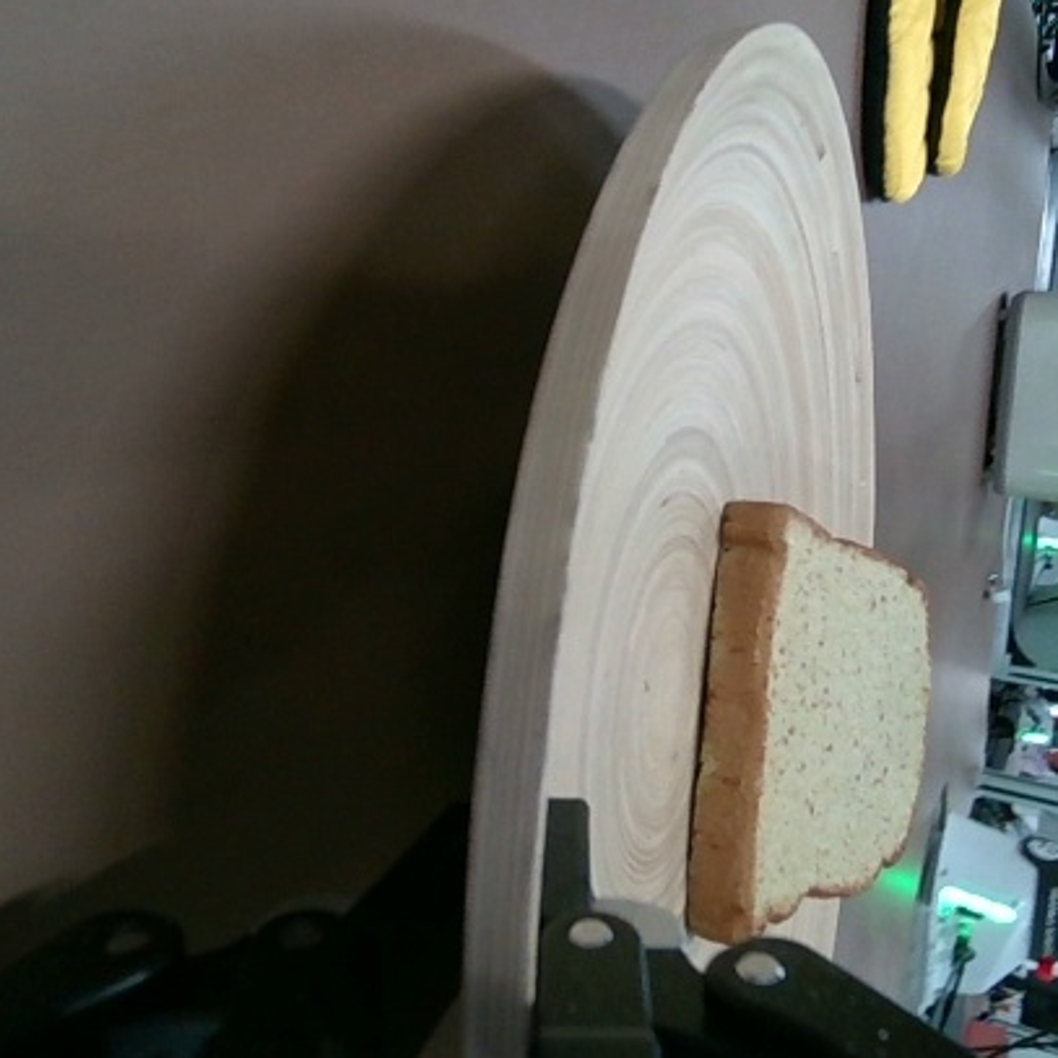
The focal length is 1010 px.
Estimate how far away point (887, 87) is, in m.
0.446
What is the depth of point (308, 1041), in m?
0.091
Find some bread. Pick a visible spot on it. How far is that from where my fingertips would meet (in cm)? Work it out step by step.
Where the fingertips would meet: at (504, 857), depth ≈ 16.4 cm
Bread: at (814, 684), depth ≈ 24.5 cm
Forward = object depth - fingertip depth = 24.5 - 16.4 = 8.1 cm
Right of the fingertips ≈ 7.0 cm
Down from the fingertips ≈ -1.2 cm
Total distance = √(forward² + right² + down²) = √(8.1² + 7.0² + (-1.2)²) = 10.8 cm
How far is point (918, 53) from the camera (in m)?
0.468
